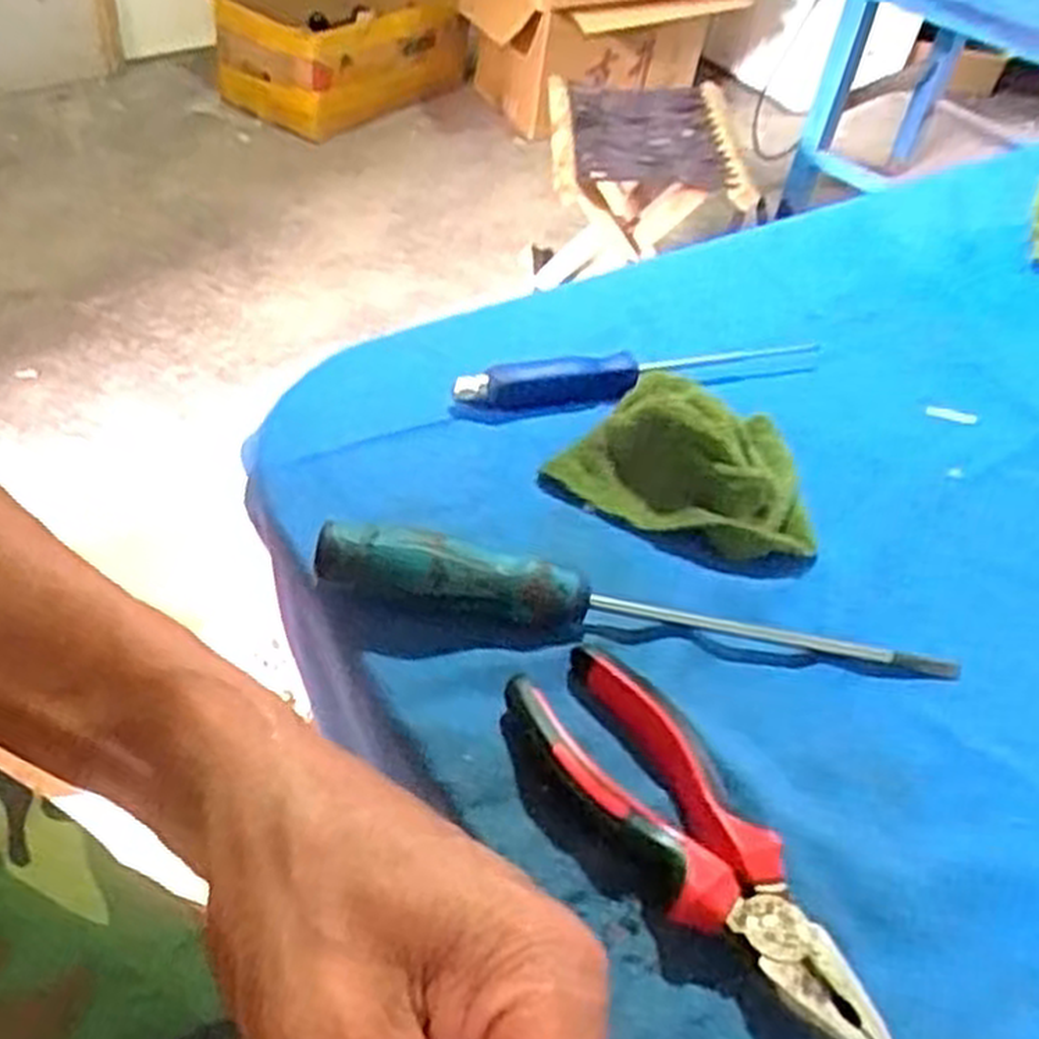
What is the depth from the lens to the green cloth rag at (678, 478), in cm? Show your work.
Edges: (579, 438), (817, 553)
Actual span parallel to the image plane: about 11.8 cm
Span in pixels = sqrt((817 - 579)^2 + (553 - 438)^2) = 264 px
Focal length: about 1030 px
Distance from the camera = focal length * actual span / span in pixels = 1030 * 11.8 / 264 = 46.0 cm
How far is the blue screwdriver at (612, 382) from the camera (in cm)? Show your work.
Edges: (452, 385), (817, 349)
Actual span parallel to the image plane: about 18.4 cm
Span in pixels = sqrt((817 - 452)^2 + (385 - 349)^2) = 367 px
Distance from the camera = focal length * actual span / span in pixels = 1030 * 18.4 / 367 = 51.6 cm
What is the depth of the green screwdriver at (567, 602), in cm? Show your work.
Edges: (317, 543), (952, 680)
Actual span parallel to the image plane: about 25.3 cm
Span in pixels = sqrt((952 - 317)^2 + (680 - 543)^2) = 650 px
Distance from the camera = focal length * actual span / span in pixels = 1030 * 25.3 / 650 = 40.1 cm
